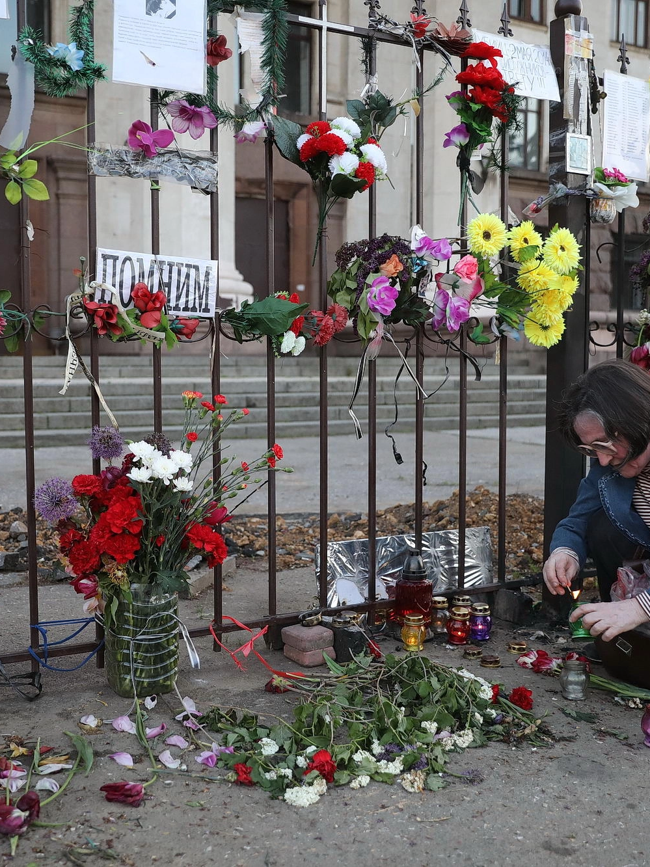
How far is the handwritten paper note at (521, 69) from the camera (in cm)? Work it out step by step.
Edges: (472, 31), (559, 99)
True span: about 41.0 cm
Apparent span = sqrt((559 - 472)^2 + (99 - 31)^2) = 110 px
Focal length: about 930 px
Distance from the camera = focal length * true span / apparent span = 930 * 41.0 / 110 = 346.6 cm
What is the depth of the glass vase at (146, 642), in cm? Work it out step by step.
Edges: (140, 586), (140, 697)
True span: about 31.9 cm
Apparent span = 697 - 586 = 111 px
Distance from the camera = focal length * true span / apparent span = 930 * 31.9 / 111 = 267.3 cm
